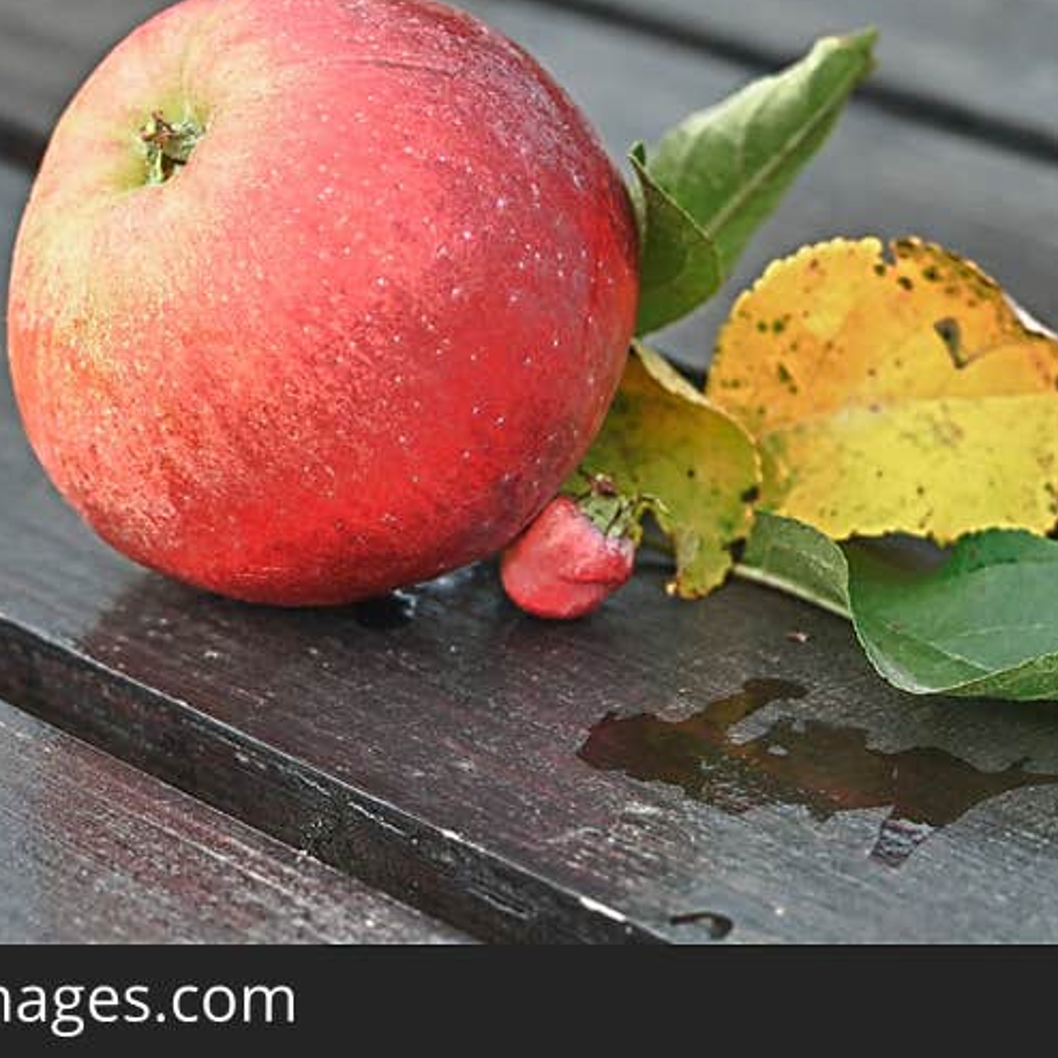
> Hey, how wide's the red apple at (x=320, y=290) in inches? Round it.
3
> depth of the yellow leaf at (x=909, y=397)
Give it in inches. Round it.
18
